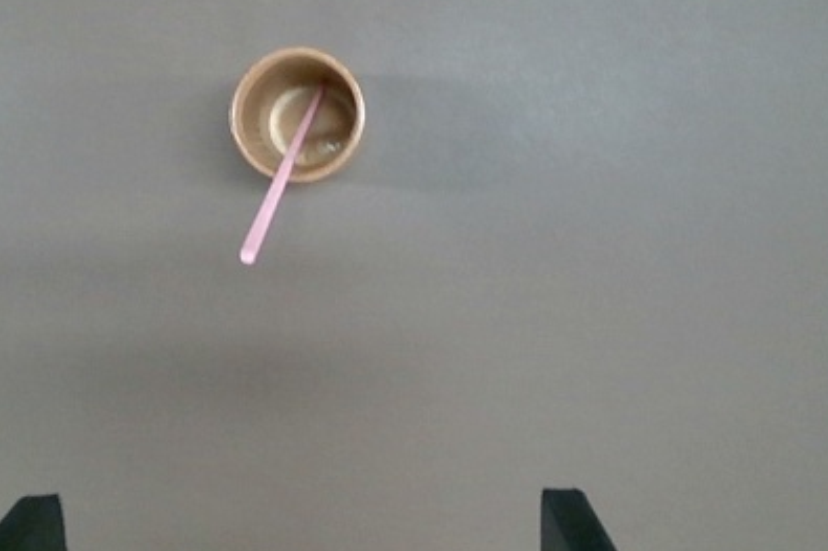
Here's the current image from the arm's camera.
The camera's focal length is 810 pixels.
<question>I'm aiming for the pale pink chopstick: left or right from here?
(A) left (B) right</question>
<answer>(A) left</answer>
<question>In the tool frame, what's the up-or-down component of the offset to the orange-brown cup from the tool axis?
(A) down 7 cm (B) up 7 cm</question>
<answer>(B) up 7 cm</answer>
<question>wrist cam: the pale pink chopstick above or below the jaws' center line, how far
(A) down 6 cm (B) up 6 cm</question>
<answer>(B) up 6 cm</answer>
